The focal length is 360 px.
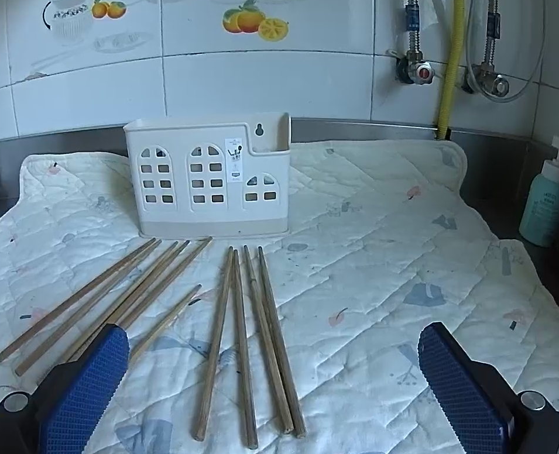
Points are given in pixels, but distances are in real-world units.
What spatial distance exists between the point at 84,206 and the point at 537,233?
0.698m

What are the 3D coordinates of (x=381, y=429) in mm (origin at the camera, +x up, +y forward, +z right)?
(-137, 210, 70)

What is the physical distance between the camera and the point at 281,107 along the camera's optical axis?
1.793 feet

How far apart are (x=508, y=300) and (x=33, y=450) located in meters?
0.395

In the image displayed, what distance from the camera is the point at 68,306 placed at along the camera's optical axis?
0.312 metres

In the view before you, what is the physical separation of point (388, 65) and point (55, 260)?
0.551 m

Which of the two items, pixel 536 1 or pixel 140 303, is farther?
pixel 536 1

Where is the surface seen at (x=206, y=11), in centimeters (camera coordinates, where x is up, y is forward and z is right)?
(33.0, 47.3, -11.0)

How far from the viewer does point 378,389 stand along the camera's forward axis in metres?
0.241

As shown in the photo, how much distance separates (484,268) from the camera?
367mm

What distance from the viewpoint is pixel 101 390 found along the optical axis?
8.3 centimetres

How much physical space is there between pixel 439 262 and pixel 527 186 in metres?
0.323

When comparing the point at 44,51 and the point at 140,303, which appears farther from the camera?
the point at 44,51

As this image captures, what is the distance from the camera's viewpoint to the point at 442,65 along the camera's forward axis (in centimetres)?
49.9

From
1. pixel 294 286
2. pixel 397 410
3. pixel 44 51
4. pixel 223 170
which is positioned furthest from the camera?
pixel 44 51

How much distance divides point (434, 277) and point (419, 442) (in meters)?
0.202

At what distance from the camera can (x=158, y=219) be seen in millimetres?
430

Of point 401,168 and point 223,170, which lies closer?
point 223,170

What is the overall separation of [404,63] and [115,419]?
1.875 ft

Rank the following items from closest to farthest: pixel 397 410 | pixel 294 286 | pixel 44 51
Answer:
pixel 397 410 < pixel 294 286 < pixel 44 51

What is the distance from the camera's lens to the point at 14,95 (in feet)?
1.713

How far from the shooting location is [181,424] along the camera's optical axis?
214 mm

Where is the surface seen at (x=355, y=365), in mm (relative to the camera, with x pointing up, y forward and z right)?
(-108, 264, 60)
